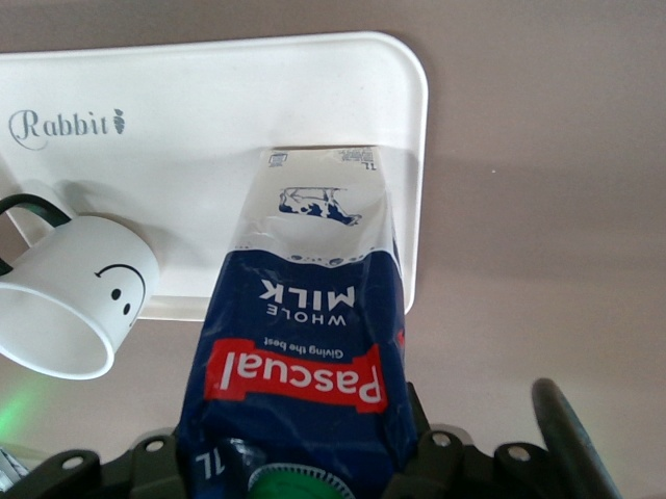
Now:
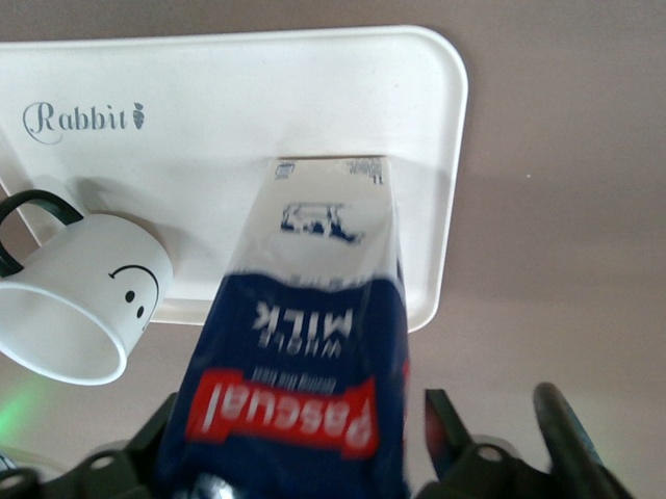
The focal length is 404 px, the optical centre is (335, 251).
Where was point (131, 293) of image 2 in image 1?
[117, 291]
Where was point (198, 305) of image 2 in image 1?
[186, 301]
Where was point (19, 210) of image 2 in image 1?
[8, 213]
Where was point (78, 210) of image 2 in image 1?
[66, 212]
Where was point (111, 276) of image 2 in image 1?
[98, 275]
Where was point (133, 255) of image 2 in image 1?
[119, 254]
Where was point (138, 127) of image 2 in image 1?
[120, 132]
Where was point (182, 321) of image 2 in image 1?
[171, 317]
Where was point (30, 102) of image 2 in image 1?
[15, 110]
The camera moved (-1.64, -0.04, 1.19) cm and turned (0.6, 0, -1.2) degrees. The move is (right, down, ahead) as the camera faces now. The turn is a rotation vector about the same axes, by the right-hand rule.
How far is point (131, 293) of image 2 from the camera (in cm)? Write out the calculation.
In image 1: (117, 291)
Lens distortion: small
With the camera's turn undone = (117, 291) rotated by (-0.6, 0, 1.2) degrees = (116, 291)
Disparity in x = 116 − 131 = -15 px
Pixels from centre = 116 − 335 = -219 px
Depth = (focal length × move right − pixels from centre × move ahead) / disparity = (404 × (-1.64) − (-219) × 1.19) / (-15) = (-662.56 − (-260.61)) / (-15) = -401.95 / (-15) = 26.8 cm
